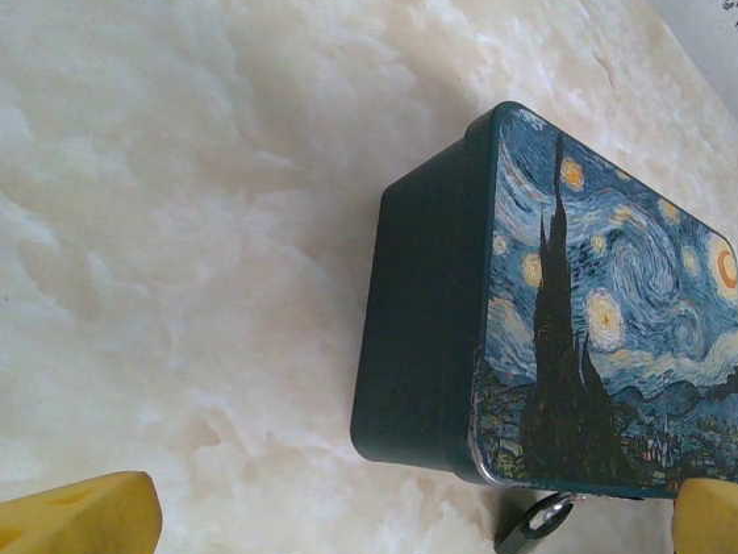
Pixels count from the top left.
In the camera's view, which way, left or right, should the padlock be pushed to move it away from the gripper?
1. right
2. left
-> 1
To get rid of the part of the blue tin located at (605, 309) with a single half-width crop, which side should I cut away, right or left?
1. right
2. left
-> 1
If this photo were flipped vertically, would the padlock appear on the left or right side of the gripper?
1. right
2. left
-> 1
